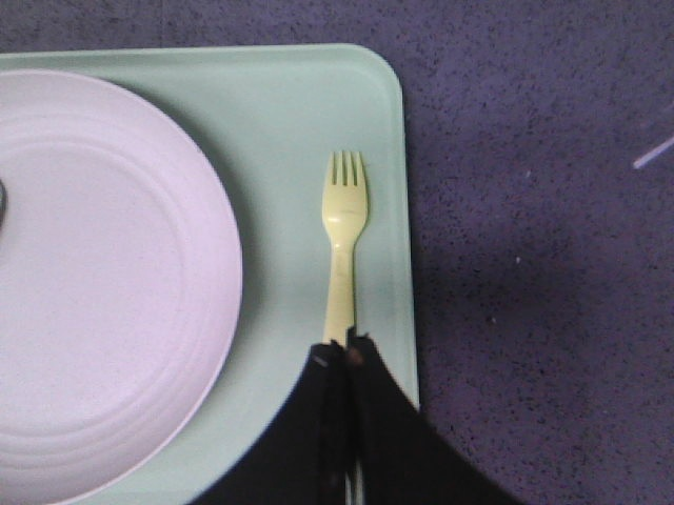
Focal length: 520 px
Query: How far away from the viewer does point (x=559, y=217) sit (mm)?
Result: 302 mm
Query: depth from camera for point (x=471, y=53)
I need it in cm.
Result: 32 cm
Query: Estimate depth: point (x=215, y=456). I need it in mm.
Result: 279 mm
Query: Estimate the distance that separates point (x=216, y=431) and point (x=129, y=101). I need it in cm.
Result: 18 cm
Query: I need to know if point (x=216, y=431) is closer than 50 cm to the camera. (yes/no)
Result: yes
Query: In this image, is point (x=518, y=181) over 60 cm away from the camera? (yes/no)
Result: no
